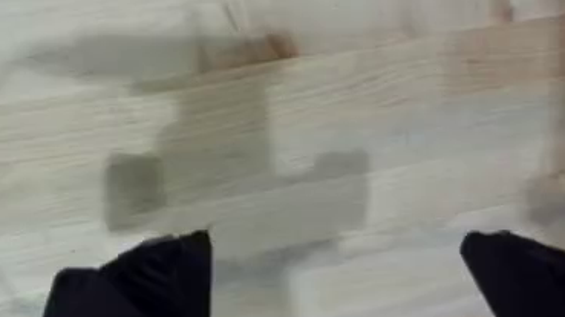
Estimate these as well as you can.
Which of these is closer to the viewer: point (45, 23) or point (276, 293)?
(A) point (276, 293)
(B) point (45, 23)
(B)

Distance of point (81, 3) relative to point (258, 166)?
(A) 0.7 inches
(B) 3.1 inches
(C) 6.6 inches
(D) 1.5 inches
(C)

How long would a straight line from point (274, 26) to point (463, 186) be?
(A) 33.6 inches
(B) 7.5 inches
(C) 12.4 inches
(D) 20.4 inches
(B)

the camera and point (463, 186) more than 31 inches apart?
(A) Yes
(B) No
(B)

